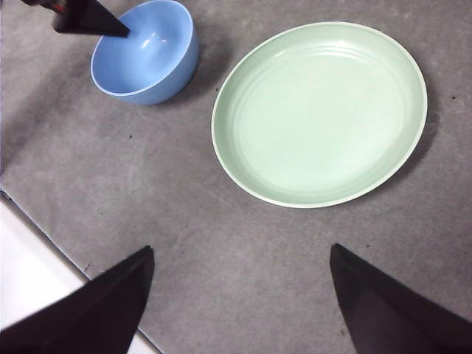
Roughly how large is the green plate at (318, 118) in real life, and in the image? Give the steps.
True size ≈ 19.7 cm
Opposite edges: (215, 149), (423, 80)
Size in pixels = √((423 - 215)² + (149 - 80)²) = 219 px
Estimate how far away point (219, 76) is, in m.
0.399
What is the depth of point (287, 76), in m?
0.360
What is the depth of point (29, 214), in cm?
41.5
